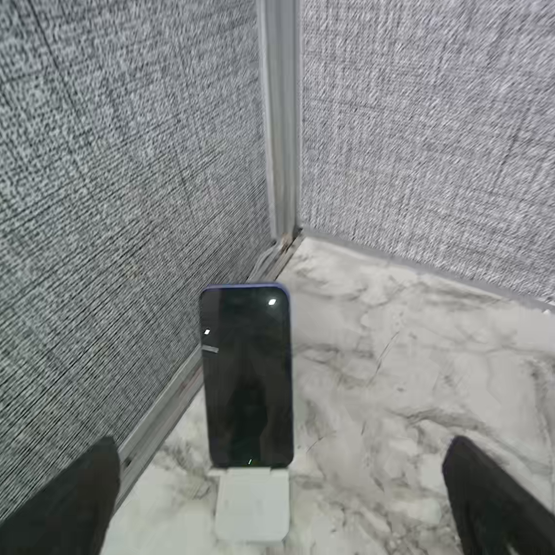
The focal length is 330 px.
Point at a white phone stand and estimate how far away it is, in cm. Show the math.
Pixel: (251, 506)
Opposite edges: (215, 506), (289, 506)
Apparent size = 289 - 215 = 74 px
True size ≈ 6.8 cm
Depth = focal length · true size / apparent size = 330 · 6.8 / 74 = 30.3 cm
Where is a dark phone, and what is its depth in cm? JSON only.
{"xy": [246, 374], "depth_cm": 26.4}
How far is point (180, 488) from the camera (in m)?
0.317
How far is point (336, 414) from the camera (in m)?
0.357
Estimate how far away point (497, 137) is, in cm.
39.5
